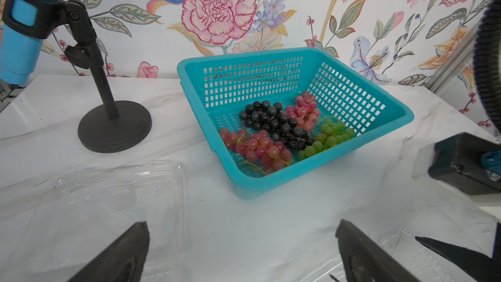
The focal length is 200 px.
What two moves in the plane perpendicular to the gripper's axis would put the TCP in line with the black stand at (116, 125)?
8.4 inches to the left and 2.5 inches down
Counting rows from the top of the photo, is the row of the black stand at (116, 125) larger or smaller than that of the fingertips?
smaller
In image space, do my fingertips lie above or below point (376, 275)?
above
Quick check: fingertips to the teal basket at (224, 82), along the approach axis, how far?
12.5 inches
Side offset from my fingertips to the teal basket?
1.5 inches to the left
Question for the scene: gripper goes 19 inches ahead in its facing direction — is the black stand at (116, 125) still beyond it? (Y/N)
N
